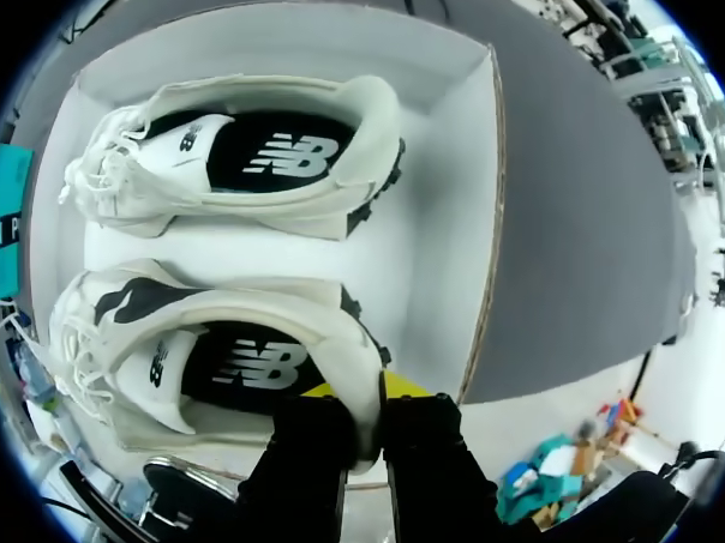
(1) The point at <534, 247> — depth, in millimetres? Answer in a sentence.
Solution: From where the picture was taken, the point at <534, 247> is about 232 mm away.
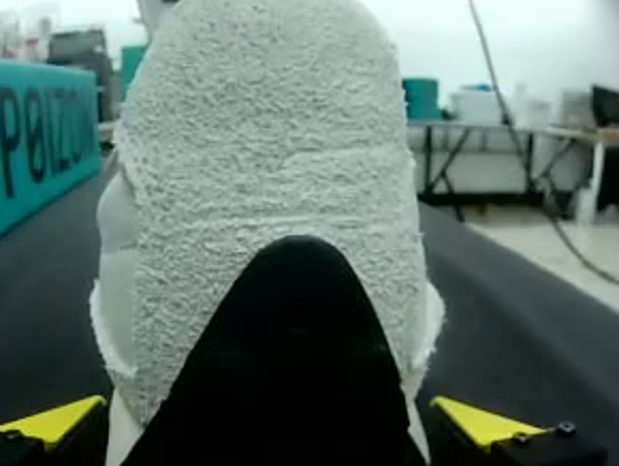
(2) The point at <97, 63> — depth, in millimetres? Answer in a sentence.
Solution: From where the picture was taken, the point at <97, 63> is about 2362 mm away.
